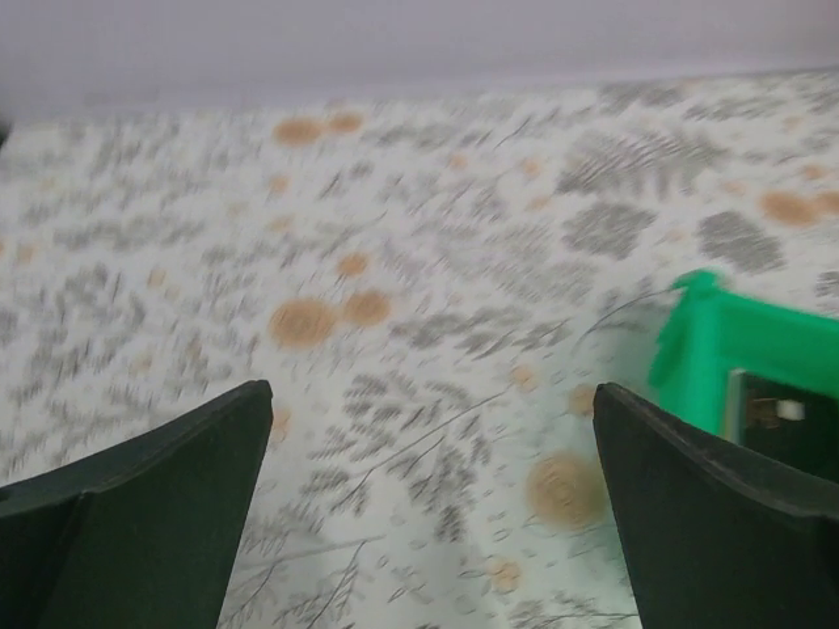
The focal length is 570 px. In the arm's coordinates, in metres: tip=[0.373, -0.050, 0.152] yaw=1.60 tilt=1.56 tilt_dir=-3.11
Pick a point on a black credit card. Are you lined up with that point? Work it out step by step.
Black credit card: pixel (784, 419)
Spot straight below the gripper: (435, 558)
Gap right in the image ~ 0.185 m
Gap up in the image ~ 0.068 m
Image right, in the arm's axes = (cos(yaw), sin(yaw)) = (cos(1.60), sin(1.60)) = (-0.029, 1.000)
Image up, in the arm's axes = (-sin(yaw), cos(yaw)) = (-1.000, -0.029)
Move = gap right * image right + gap up * image up = 0.185 * (-0.029, 1.000) + 0.068 * (-1.000, -0.029) = (-0.073, 0.183) m
New position = tip + move = (0.373, -0.050) + (-0.073, 0.183) = (0.300, 0.133) m
Distance to move = sqrt((-0.073)**2 + 0.183**2) = 0.197 m
Lined up (within 0.02 m)? 0.197 >= 0.02, so no
